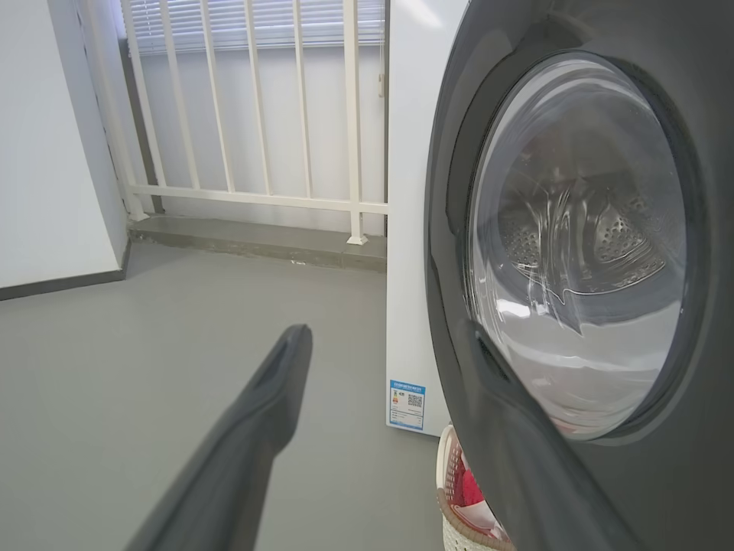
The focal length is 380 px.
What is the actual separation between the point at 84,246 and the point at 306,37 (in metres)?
0.987

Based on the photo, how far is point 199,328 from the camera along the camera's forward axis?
3.564ft

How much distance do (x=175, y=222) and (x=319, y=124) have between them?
846 mm

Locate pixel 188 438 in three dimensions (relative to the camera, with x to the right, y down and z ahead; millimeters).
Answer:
(-336, 306, 744)

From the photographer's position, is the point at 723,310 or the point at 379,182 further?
the point at 379,182

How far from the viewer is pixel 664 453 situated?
18.5cm

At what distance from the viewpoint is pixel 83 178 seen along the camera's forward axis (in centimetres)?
121.3

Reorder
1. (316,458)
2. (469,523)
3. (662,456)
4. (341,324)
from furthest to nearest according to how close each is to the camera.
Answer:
(341,324)
(316,458)
(469,523)
(662,456)

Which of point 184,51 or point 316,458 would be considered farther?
point 184,51

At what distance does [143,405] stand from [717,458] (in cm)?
93.8

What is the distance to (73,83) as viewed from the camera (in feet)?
3.832

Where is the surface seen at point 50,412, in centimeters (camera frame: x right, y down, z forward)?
(-65.8, 28.6, 82.1)

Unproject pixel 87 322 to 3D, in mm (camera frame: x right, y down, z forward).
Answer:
(-807, 136, 1144)

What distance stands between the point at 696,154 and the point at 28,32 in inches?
58.64

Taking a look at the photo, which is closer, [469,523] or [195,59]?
[469,523]

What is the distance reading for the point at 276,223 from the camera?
1609mm

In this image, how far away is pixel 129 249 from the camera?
64.65 inches

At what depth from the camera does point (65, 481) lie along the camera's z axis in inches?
26.33

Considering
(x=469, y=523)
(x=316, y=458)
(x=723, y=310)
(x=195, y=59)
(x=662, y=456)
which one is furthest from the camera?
(x=195, y=59)

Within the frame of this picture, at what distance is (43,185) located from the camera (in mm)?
1184

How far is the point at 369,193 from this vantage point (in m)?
1.342

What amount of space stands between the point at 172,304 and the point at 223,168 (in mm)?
568

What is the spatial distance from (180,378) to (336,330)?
38.4 centimetres
